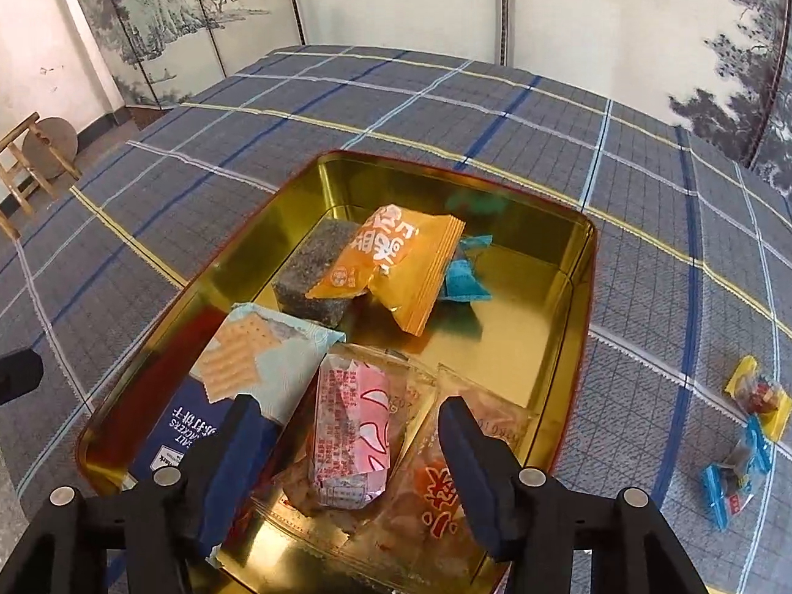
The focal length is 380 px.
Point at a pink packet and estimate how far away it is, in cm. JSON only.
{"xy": [351, 444], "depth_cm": 11.8}
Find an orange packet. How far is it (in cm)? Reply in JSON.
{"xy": [398, 256], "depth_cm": 17.3}
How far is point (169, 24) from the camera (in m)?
0.986
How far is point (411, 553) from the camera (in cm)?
12.1
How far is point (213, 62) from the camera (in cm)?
108.1
